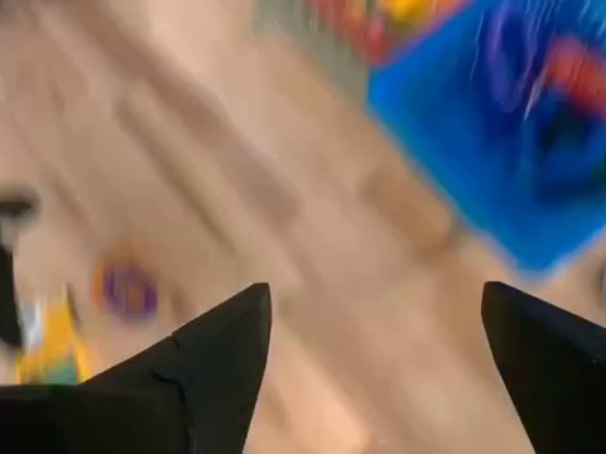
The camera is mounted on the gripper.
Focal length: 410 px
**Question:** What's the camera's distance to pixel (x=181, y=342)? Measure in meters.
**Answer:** 0.073 meters

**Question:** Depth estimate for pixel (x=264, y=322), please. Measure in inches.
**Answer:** 3.8 inches

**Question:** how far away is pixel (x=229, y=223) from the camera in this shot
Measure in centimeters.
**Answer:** 40.1 centimeters

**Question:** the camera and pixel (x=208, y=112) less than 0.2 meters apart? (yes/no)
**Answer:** No

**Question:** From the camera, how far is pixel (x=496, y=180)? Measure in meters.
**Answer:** 0.183 meters

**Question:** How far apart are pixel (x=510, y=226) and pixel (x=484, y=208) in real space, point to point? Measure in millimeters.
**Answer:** 14 millimeters

